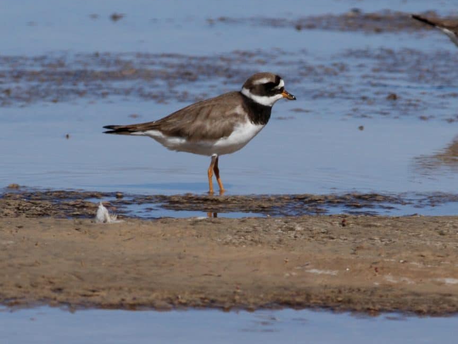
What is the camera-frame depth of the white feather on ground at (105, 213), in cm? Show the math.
Edges: (94, 220), (121, 220)
Real size across the line of sight ≈ 16.8 cm
Size in the image = 121 - 94 = 27 px
Focal length ≈ 2570 px
Distance from the camera = focal length · real size / size in the image = 2570 · 16.8 / 27 = 1599.1 cm
